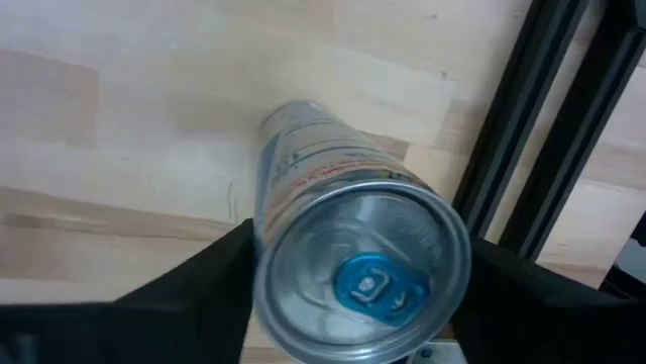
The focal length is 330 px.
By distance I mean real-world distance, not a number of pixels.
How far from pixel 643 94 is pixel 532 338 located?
0.28m

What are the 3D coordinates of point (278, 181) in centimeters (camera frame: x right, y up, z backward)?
(-1.2, -0.1, -9.0)

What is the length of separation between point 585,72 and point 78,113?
0.31 meters

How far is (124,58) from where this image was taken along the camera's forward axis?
6.54 inches

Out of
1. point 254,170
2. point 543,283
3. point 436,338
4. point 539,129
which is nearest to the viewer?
point 543,283

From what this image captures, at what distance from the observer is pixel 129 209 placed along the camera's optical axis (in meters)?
0.19

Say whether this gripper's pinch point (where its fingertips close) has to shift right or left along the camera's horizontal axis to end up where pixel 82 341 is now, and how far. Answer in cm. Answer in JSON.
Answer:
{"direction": "left", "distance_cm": 3.6}

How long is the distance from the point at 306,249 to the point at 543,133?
0.750 feet

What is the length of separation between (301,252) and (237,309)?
2.3 centimetres

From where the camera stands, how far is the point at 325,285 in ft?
0.25

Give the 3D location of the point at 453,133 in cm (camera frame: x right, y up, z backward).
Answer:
(8.8, 3.0, -21.6)

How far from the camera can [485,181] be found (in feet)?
0.70

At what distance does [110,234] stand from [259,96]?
0.12 m

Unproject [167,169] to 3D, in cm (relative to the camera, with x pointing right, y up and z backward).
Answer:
(-8.9, 0.6, -18.9)

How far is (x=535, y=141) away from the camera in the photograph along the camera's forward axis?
0.23 metres

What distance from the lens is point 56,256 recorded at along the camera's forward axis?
0.19 meters

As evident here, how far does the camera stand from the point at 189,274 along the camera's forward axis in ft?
0.23

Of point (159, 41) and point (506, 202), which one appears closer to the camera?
point (159, 41)

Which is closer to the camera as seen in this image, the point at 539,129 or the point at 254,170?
the point at 254,170

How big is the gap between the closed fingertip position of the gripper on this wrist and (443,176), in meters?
0.14

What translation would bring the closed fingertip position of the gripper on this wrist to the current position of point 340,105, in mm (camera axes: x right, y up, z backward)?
(1, 62, -86)

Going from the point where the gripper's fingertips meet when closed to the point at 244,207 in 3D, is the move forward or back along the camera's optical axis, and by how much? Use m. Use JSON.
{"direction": "forward", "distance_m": 0.097}

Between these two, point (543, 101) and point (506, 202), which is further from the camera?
point (506, 202)

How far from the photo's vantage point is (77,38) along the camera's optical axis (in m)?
0.16

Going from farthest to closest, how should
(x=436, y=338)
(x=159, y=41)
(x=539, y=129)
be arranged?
(x=436, y=338) > (x=539, y=129) > (x=159, y=41)

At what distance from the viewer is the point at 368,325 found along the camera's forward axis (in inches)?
3.22

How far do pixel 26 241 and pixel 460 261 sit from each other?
0.23m
